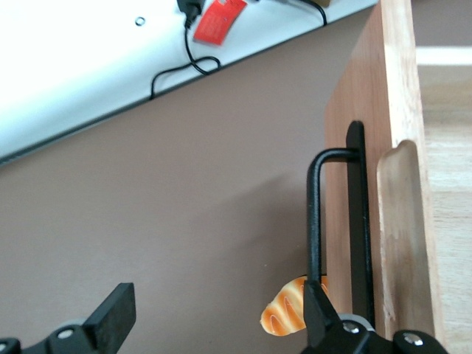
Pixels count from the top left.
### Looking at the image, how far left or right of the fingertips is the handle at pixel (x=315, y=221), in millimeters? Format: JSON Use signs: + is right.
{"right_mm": 61}

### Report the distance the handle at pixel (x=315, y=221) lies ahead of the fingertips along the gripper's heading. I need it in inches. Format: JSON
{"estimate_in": 0.9}

